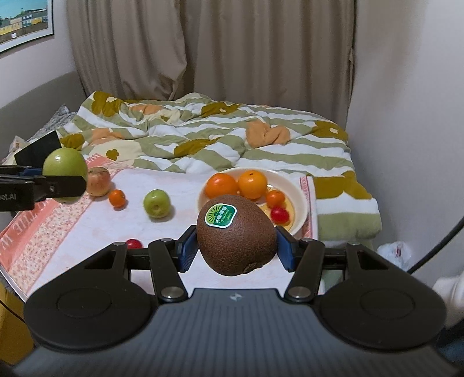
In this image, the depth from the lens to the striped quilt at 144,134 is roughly 106.2 cm.
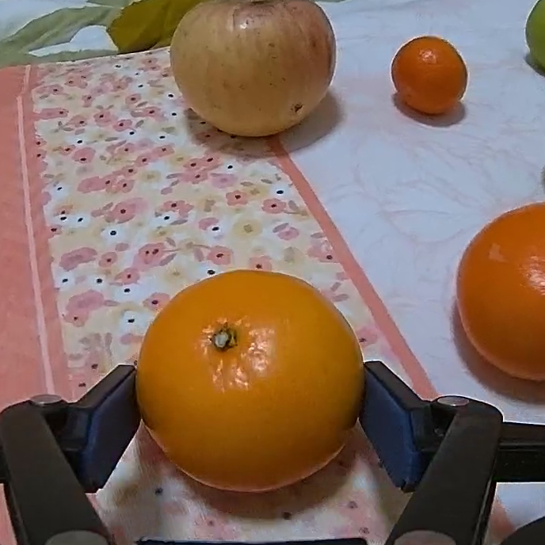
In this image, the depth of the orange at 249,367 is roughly 12.7 cm.
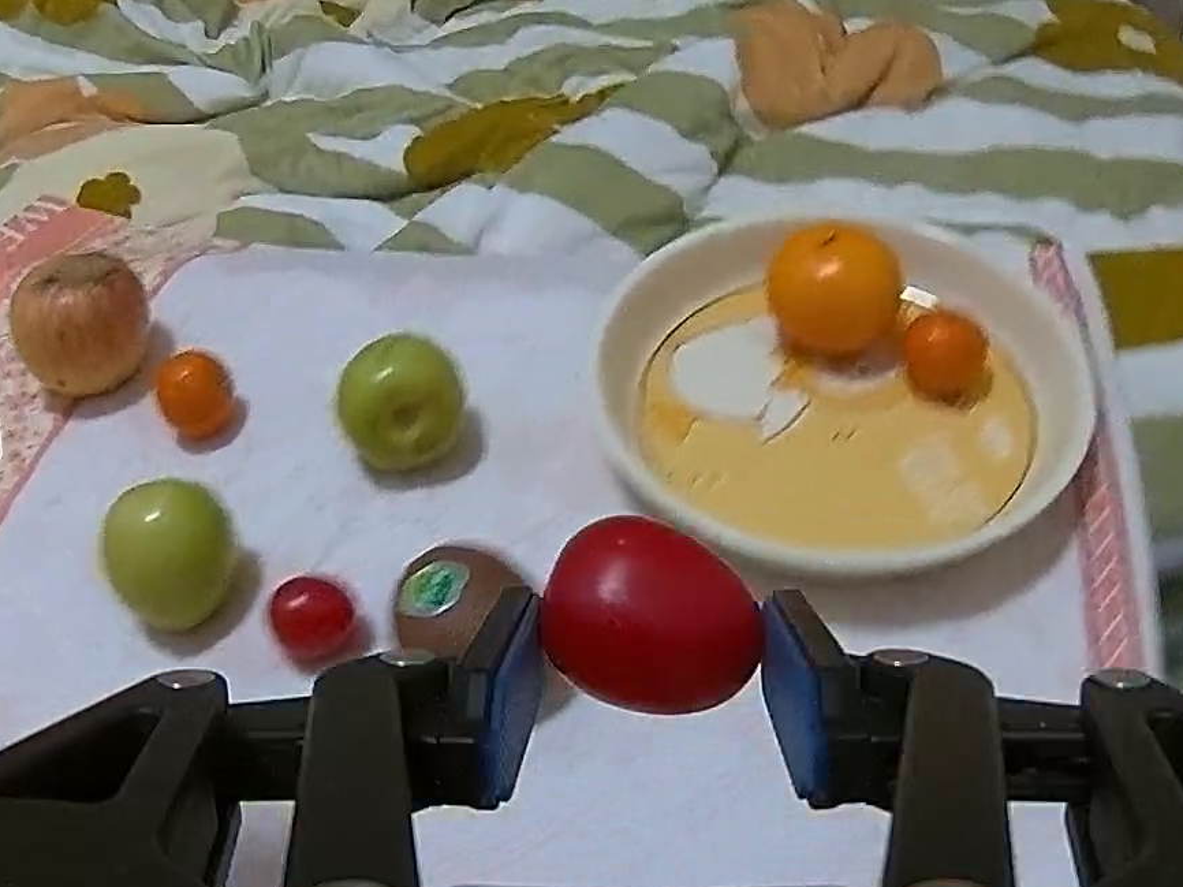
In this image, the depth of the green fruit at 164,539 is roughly 32.5 cm.
